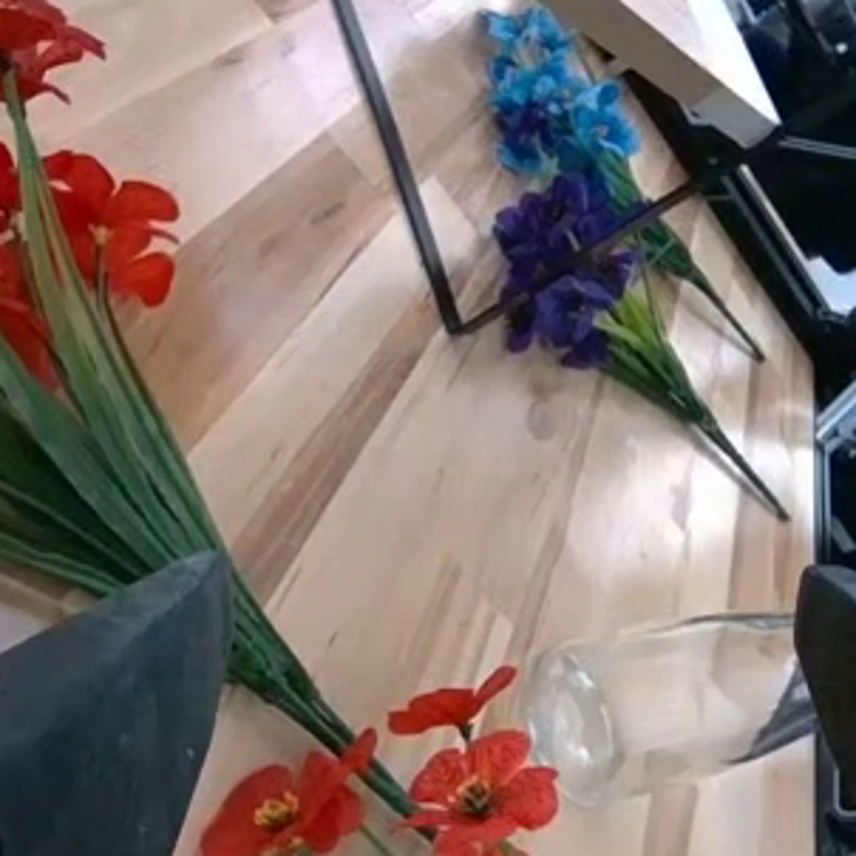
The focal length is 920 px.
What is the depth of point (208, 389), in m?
0.272
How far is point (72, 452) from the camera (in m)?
0.203
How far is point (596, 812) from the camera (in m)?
0.336
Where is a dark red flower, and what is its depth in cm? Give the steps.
Position in the image: (483, 795)
Opposite edges: (419, 808), (550, 770)
Apparent size = sqrt((550 - 419)^2 + (808 - 770)^2) = 136 px
Actual size ≈ 3.1 cm
Depth = focal length * actual size / apparent size = 920 * 3.1 / 136 = 21.0 cm
